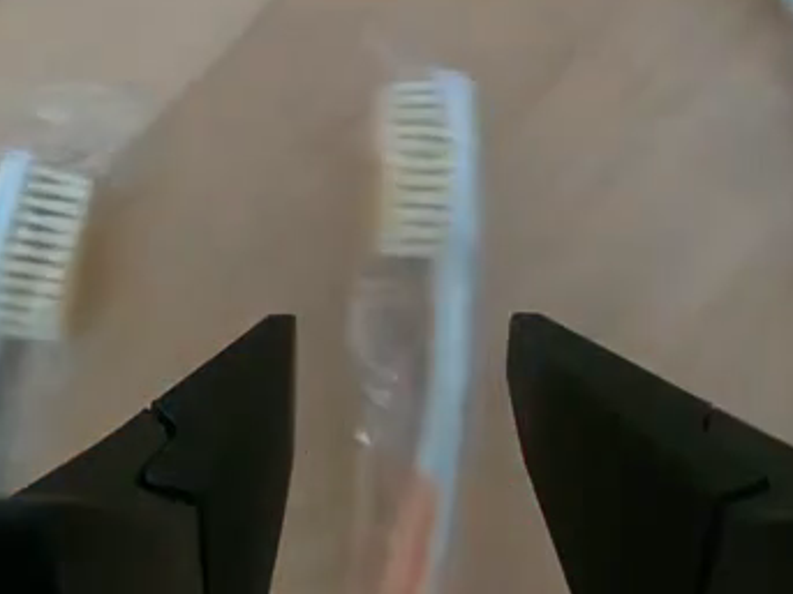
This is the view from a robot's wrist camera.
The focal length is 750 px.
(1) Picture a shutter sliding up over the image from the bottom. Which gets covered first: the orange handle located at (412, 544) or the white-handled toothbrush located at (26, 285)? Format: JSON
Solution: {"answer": "the orange handle"}
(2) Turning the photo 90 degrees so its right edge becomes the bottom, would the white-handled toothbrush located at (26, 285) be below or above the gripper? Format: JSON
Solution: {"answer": "above"}
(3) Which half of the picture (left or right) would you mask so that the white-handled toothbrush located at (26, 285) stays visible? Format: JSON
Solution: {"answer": "right"}
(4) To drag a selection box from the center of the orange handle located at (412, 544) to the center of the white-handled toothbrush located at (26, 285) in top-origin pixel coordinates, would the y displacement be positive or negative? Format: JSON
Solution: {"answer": "negative"}
